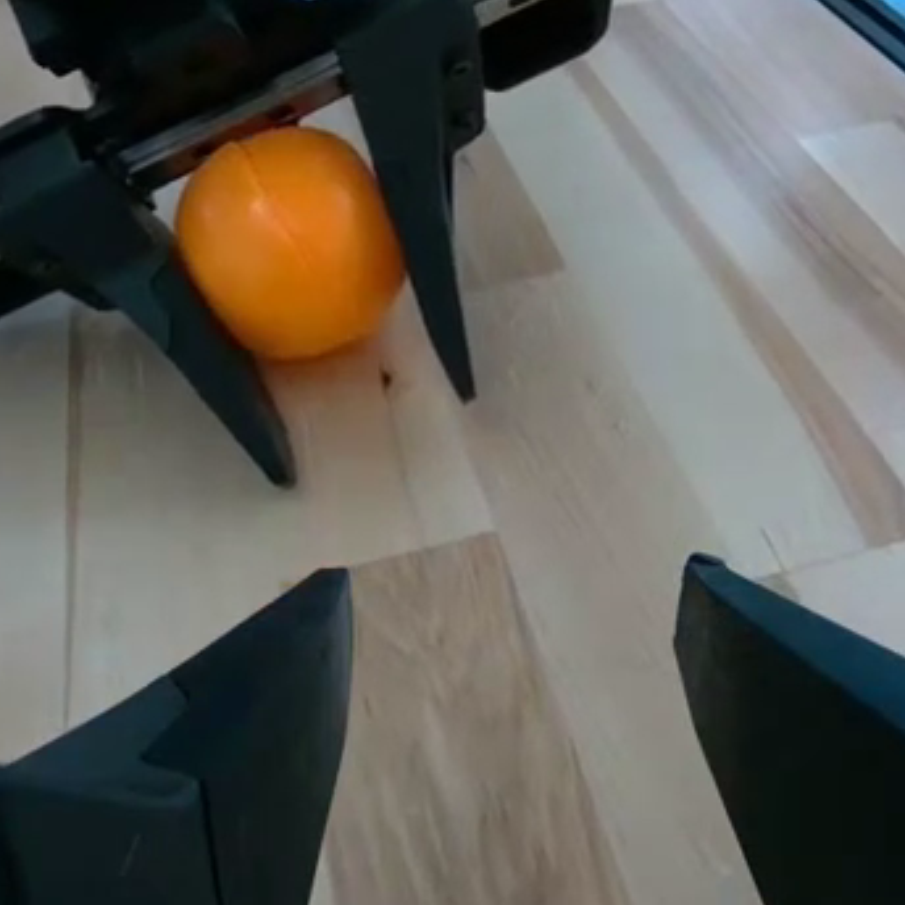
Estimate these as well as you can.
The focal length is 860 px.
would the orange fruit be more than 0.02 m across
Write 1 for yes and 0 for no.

1

